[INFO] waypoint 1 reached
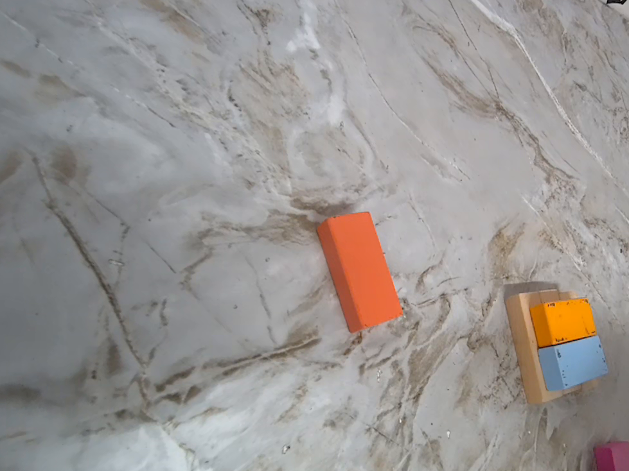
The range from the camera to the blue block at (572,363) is 269 mm.
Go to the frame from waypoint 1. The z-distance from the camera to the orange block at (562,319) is 280 mm.
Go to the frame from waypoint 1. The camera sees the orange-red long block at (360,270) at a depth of 242 mm.
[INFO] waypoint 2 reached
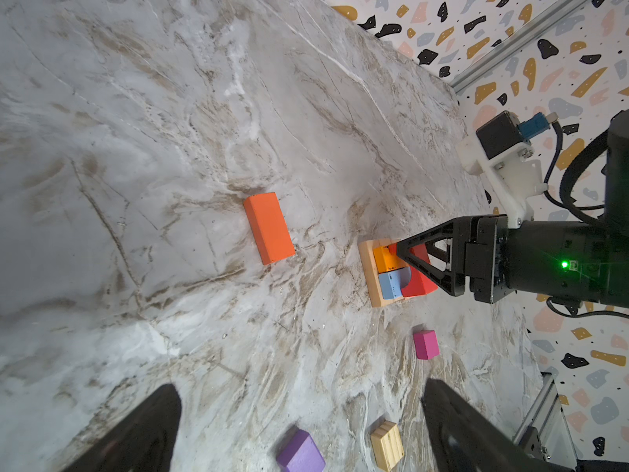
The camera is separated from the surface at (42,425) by 136 mm.
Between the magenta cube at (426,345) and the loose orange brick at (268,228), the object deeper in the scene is the magenta cube.
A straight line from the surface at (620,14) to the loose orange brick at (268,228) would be 818 mm long.
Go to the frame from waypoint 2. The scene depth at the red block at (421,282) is 304 mm.
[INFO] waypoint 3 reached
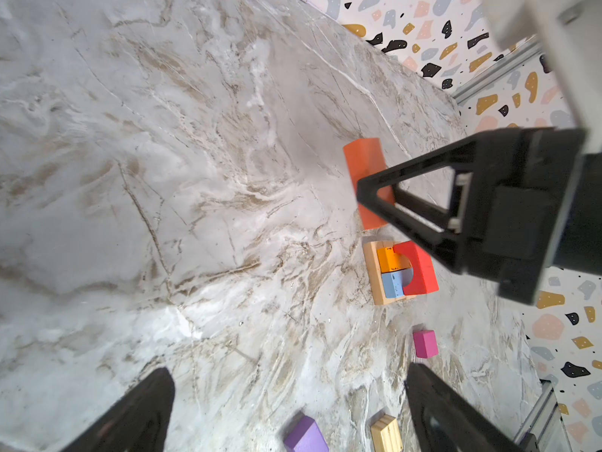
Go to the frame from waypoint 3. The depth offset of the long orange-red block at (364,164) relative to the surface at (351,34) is -289 mm.
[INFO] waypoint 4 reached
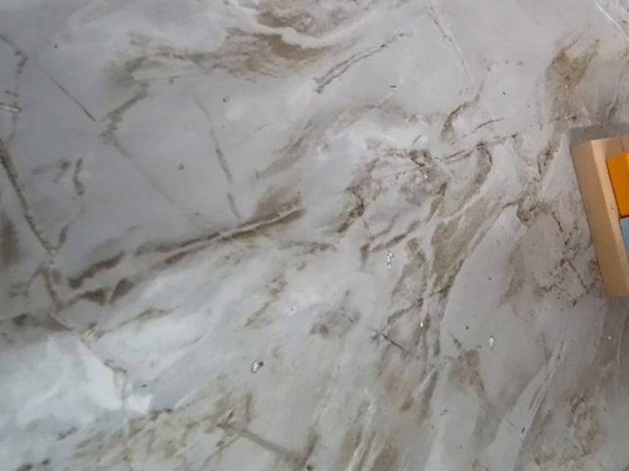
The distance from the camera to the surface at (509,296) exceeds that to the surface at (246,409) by 51 mm.
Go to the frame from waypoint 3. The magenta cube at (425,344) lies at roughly 344 mm from the camera.
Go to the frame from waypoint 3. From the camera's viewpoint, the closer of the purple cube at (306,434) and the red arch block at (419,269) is the purple cube.
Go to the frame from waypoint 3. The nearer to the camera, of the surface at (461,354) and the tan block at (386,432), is the tan block at (386,432).
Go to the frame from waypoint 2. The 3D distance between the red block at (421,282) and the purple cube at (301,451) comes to 198 mm.
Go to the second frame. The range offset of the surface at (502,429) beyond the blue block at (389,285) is 145 mm.
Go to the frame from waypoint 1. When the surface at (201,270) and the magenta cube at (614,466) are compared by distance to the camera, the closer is the surface at (201,270).
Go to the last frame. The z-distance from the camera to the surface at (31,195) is 206 mm.
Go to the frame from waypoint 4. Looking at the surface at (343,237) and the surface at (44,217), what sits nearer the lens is the surface at (44,217).
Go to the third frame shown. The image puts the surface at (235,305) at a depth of 221 mm.
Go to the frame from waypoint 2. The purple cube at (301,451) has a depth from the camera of 207 mm.
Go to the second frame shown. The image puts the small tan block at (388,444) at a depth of 265 mm.
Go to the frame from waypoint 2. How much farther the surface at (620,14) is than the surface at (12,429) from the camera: 436 mm.
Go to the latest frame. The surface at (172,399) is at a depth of 212 mm.
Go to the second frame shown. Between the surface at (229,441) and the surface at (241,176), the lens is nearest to the surface at (229,441).
